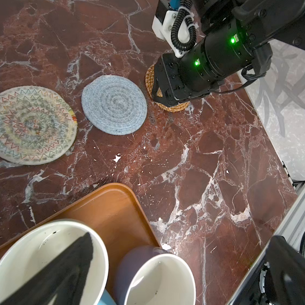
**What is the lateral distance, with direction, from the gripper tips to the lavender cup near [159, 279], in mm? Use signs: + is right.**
-29

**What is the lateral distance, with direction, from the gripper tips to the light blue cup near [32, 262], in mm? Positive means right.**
-167

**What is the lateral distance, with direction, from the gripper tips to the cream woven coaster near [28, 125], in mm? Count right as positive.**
-203

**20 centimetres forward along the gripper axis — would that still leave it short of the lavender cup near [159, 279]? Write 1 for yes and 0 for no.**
0

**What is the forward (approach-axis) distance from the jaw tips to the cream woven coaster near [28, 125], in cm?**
17

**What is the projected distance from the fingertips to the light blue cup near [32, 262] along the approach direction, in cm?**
7

